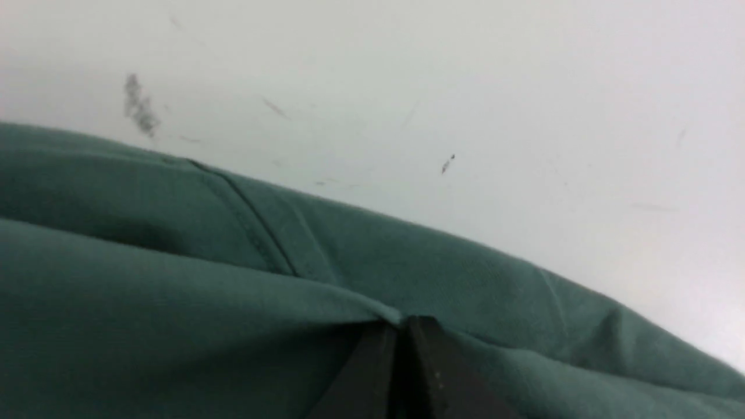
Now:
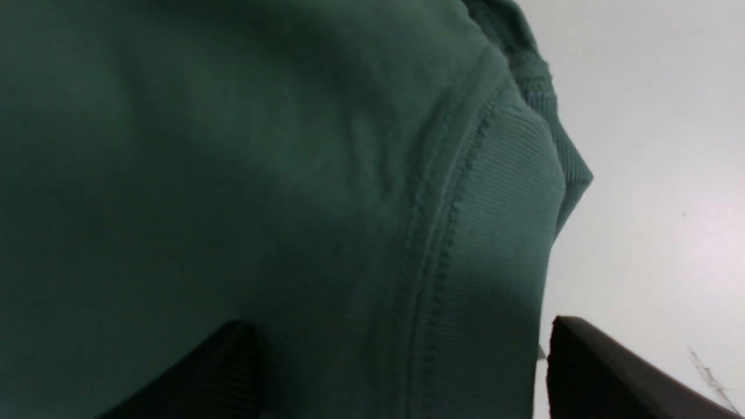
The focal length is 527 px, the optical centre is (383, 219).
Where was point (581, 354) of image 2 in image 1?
on the gripper
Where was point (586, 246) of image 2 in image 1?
out of view
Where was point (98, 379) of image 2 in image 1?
out of view
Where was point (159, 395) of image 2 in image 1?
on the gripper
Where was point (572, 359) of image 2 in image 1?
on the gripper
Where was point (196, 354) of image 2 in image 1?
on the gripper
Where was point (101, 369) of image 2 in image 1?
out of view
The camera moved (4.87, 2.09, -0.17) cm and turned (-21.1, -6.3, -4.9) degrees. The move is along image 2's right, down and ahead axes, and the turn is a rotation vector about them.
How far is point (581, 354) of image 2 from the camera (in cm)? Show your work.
Same point in image 1: it moves with the camera, so can't triangulate
Depth by eye ≈ 9.9 cm
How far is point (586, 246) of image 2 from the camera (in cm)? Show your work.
Same point in image 1: out of view, so can't triangulate
Depth by eye ≈ 13.3 cm
